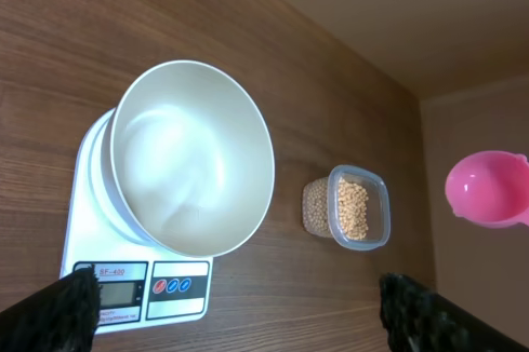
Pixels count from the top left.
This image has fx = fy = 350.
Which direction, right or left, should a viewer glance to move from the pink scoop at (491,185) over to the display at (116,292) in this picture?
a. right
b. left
b. left
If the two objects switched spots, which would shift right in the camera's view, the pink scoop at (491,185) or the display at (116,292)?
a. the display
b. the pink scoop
a. the display
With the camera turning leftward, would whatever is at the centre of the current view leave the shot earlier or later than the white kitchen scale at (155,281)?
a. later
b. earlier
b. earlier
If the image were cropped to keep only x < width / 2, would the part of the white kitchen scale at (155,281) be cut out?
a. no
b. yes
a. no
